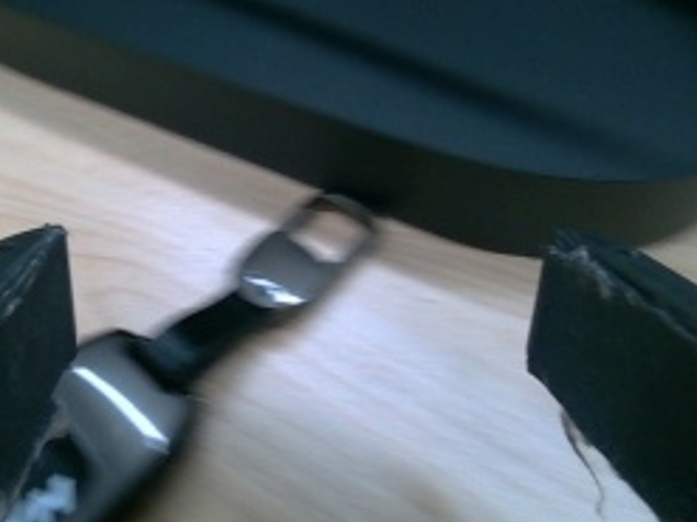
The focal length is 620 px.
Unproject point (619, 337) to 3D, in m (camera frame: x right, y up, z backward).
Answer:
(0.033, -0.009, -0.084)

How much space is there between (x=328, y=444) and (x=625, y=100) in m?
0.143

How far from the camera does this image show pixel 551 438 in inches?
5.51

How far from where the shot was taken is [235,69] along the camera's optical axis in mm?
198

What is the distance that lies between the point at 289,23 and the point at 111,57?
7.3 centimetres

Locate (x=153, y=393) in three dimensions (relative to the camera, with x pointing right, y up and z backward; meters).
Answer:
(-0.040, -0.027, -0.122)

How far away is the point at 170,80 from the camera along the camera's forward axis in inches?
6.23

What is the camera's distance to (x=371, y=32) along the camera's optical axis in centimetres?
21.2

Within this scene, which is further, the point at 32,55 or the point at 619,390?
the point at 32,55

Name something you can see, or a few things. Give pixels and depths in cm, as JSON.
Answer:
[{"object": "fob", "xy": [119, 421], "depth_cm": 11.7}]

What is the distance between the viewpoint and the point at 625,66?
211 mm

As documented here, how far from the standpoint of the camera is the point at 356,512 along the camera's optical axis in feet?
0.414

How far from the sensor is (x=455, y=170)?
14.6cm

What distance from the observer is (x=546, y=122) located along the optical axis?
0.634ft

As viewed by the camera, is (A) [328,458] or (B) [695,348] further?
(A) [328,458]

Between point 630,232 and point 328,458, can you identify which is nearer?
point 328,458

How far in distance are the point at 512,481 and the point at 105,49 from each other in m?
0.146

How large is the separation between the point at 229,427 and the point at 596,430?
0.245 feet
